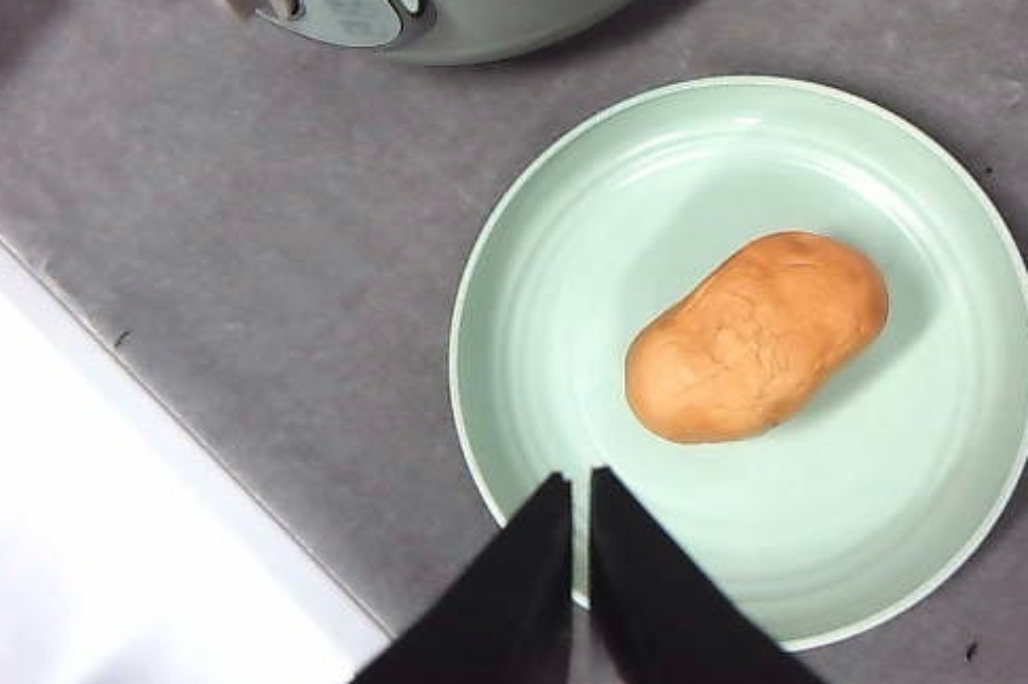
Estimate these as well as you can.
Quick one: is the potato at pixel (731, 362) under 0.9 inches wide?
no
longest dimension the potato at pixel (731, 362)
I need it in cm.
about 8.9 centimetres
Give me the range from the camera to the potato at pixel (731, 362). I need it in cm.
about 29.7 centimetres
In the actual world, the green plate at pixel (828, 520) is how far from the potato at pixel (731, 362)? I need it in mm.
about 72 millimetres
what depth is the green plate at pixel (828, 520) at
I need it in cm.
about 32.4 centimetres
